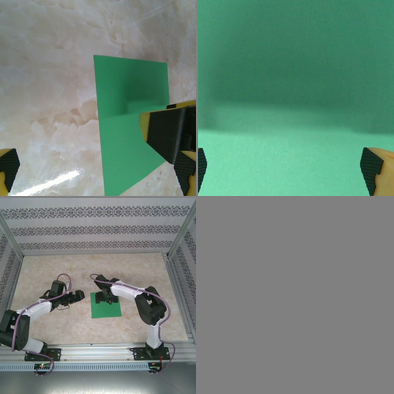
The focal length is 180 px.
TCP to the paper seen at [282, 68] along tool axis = 2.7 centimeters
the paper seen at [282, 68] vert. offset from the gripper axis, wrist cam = up by 3.9 centimeters
